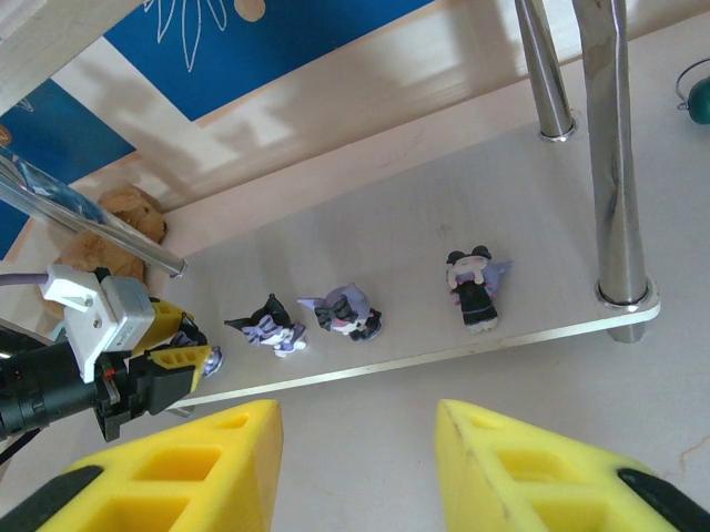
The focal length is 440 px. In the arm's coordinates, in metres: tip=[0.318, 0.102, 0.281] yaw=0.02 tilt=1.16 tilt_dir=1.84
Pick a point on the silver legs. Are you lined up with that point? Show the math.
Silver legs: pixel (616, 166)
Where the gripper would land if it went straight down: (557, 531)
Gap right in the image ~ 0.082 m
Gap up in the image ~ 0.121 m
Image right, in the arm's axes = (cos(yaw), sin(yaw)) = (cos(0.02), sin(0.02)) = (1.000, 0.020)
Image up, in the arm's axes = (-sin(yaw), cos(yaw)) = (-0.020, 1.000)
Move = gap right * image right + gap up * image up = 0.082 * (1.000, 0.020) + 0.121 * (-0.020, 1.000) = (0.080, 0.123) m
New position = tip + move = (0.318, 0.102) + (0.080, 0.123) = (0.398, 0.225) m
Length of the move = sqrt(0.080**2 + 0.123**2) = 0.147 m
Lined up (within 0.02 m)? 0.147 >= 0.02, so no
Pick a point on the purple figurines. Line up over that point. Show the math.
Purple figurines: pixel (346, 314)
Where the gripper would land if it went straight down: (557, 531)
Gap right in the image ~ -0.096 m
Gap up in the image ~ 0.133 m
Image right, in the arm's axes = (cos(yaw), sin(yaw)) = (cos(0.02), sin(0.02)) = (1.000, 0.020)
Image up, in the arm's axes = (-sin(yaw), cos(yaw)) = (-0.020, 1.000)
Move = gap right * image right + gap up * image up = -0.096 * (1.000, 0.020) + 0.133 * (-0.020, 1.000) = (-0.099, 0.131) m
New position = tip + move = (0.318, 0.102) + (-0.099, 0.131) = (0.219, 0.233) m
Length of the move = sqrt((-0.099)**2 + 0.131**2) = 0.164 m
Lined up to begin with (within 0.02 m)? 0.164 >= 0.02, so no
